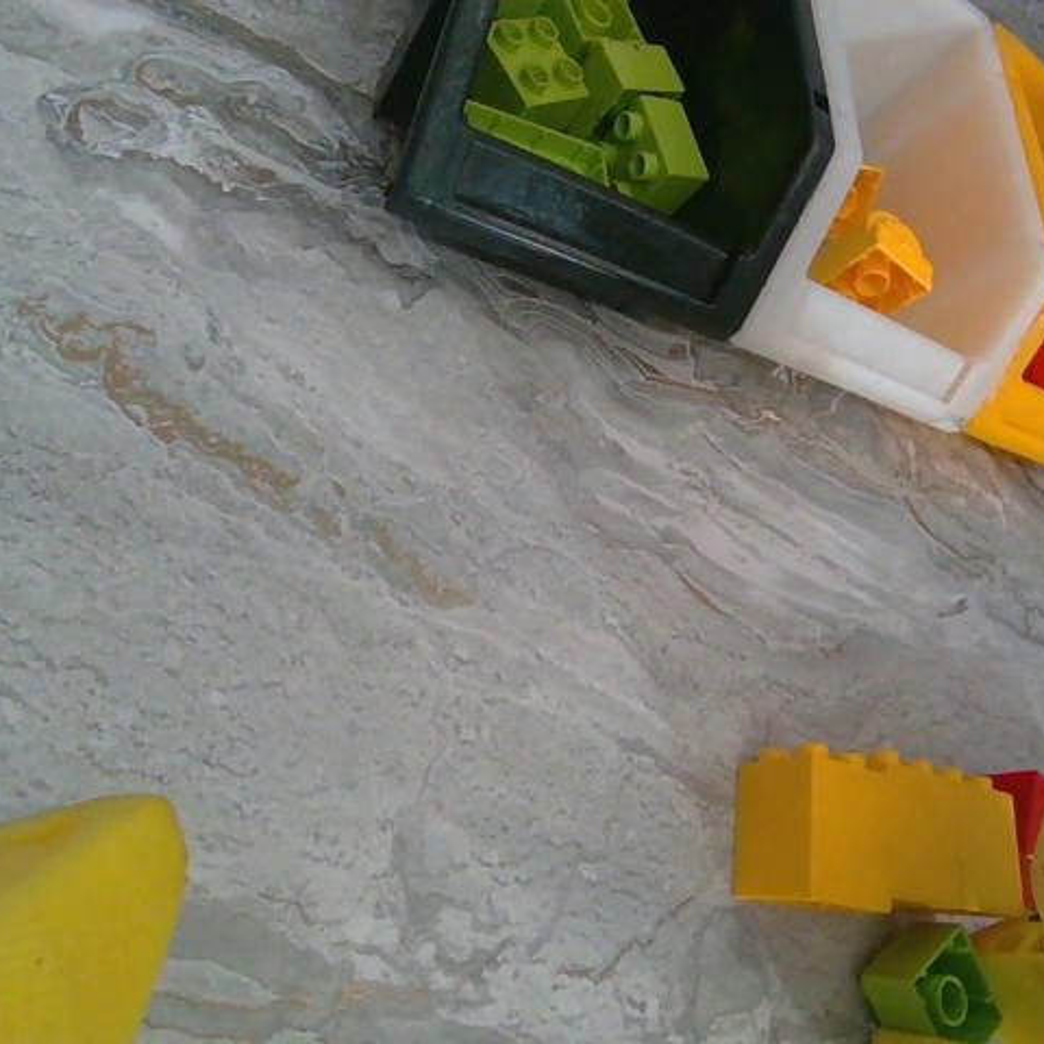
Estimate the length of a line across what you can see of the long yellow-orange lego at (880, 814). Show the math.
True size ≈ 4.6 cm
Endpoints: (873, 912), (885, 751)
Size in the image = √((885 − 873)² + (912 − 751)²) = 161 px
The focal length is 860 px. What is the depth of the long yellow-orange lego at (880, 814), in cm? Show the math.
Depth = focal length × true size / size in the image = 860 × 4.6 / 161 = 24.6 cm
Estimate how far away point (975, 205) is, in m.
0.348
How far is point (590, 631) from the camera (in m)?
0.250
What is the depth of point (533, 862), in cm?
21.8
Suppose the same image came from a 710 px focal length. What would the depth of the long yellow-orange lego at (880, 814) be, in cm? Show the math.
Depth = focal length × true size / size in the image = 710 × 4.6 / 161 = 20.3 cm
